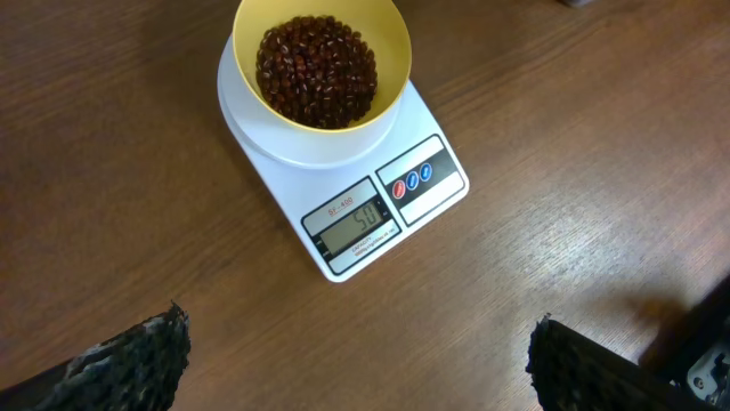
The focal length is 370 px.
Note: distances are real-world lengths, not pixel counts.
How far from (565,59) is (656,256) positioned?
0.231m

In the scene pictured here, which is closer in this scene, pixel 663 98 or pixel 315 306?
pixel 315 306

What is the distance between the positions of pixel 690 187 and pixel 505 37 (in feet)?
0.885

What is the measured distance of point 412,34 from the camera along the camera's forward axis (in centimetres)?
35.6

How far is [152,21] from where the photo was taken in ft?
1.005

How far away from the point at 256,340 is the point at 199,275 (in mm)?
69

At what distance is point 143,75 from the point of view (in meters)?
0.300

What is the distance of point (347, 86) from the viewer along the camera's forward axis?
28.5cm

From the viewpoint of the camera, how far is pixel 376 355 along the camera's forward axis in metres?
0.316

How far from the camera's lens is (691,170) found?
0.413m

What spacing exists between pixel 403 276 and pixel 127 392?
26.9cm

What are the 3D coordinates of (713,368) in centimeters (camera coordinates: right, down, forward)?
(33.4, 15.6, 35.3)

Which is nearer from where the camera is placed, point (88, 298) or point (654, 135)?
point (88, 298)

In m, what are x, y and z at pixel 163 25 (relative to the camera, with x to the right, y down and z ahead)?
(-0.170, -0.151, 0.308)

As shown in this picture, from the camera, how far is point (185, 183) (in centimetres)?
29.8

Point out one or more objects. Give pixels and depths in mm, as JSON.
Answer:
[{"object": "grey display", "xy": [355, 223], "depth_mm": 305}]

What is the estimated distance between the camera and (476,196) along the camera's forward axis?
0.352 metres

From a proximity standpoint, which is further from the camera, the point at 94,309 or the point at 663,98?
the point at 663,98
